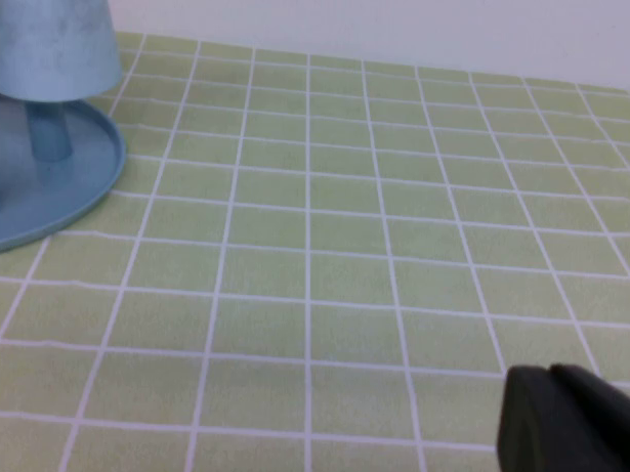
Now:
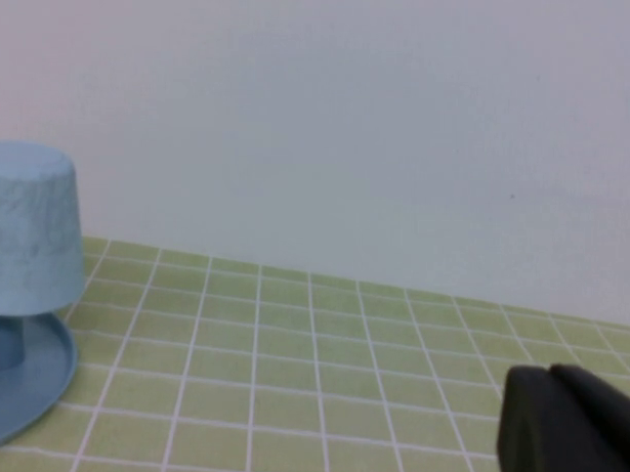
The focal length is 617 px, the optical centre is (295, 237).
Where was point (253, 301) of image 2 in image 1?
[303, 92]
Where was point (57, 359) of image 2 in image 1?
[106, 152]
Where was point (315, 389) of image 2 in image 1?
[373, 175]
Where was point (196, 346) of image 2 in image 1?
[246, 137]
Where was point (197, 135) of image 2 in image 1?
out of view
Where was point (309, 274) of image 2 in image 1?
[363, 62]
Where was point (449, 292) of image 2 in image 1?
[518, 73]
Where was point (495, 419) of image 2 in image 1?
[567, 196]
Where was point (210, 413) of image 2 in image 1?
[266, 198]
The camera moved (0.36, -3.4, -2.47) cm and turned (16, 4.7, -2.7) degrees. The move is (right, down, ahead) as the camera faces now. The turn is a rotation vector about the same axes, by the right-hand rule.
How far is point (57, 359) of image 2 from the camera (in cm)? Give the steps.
Same point in image 1: (106, 152)
Lens distortion: small
Corrected for the turn = (106, 152) rotated by (-16, -4.7, 2.7) degrees = (49, 315)
Parallax in y = 315 - 359 = -44 px
Pixels from centre = 315 - 237 = 78 px
Depth = (focal length * move down - pixels from centre * move ahead) / parallax = (617 * (-3.4) - 78 * (-2.47)) / (-44) = (-2097.8 - (-192.66)) / (-44) = -1905.14 / (-44) = 43.3 cm
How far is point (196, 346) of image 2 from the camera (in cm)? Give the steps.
Same point in image 1: (246, 137)
Lens distortion: small
Corrected for the turn = (246, 137) rotated by (-16, -4.7, 2.7) degrees = (196, 307)
Parallax in y = 307 - 346 = -39 px
Pixels from centre = 307 - 237 = 70 px
Depth = (focal length * move down - pixels from centre * move ahead) / parallax = (617 * (-3.4) - 70 * (-2.47)) / (-39) = (-2097.8 - (-172.9)) / (-39) = -1924.9 / (-39) = 49.4 cm
